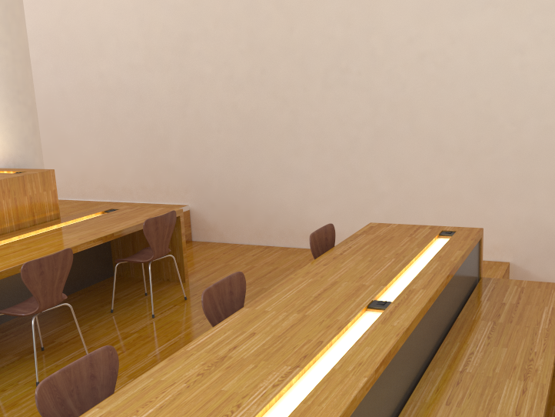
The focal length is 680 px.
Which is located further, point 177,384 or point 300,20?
point 300,20

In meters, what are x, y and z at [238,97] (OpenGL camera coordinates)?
(-0.36, 1.05, -6.50)

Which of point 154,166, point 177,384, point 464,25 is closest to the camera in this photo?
point 177,384

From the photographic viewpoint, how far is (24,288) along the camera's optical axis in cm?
499

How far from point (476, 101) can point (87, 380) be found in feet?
13.8

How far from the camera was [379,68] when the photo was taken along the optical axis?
5.86m

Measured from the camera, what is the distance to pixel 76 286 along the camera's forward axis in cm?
548

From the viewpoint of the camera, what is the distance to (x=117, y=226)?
4934 mm

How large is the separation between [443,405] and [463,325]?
0.91 meters

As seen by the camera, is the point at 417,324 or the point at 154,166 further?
the point at 154,166

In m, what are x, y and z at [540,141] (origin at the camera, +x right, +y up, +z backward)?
(2.10, 0.54, -5.39)

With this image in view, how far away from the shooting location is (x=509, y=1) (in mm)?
5307

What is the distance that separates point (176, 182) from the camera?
6.99 m

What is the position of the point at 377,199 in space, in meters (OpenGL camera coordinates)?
(0.89, 0.08, -6.09)

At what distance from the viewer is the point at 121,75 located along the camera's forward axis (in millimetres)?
7025

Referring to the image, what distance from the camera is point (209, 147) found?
22.1 feet

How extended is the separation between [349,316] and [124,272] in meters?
3.39

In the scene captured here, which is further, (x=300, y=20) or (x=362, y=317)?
(x=300, y=20)

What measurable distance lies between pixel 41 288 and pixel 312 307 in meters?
1.66

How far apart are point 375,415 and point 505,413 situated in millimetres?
574

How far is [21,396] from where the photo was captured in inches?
144

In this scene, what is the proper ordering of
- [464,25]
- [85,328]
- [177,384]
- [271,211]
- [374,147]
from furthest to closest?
[271,211] > [374,147] > [464,25] > [85,328] > [177,384]

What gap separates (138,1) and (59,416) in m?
5.33
